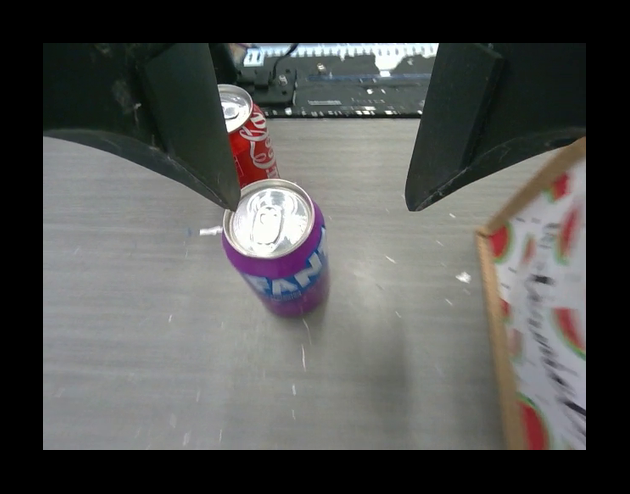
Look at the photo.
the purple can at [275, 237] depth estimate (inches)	7
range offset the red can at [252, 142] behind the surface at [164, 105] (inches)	6
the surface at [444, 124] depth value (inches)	4
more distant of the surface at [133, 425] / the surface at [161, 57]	surface at [133, 425]
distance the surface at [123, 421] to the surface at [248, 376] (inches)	4
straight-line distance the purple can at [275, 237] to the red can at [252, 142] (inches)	4
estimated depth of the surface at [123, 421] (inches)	10
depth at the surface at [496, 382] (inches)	10
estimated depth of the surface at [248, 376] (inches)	10
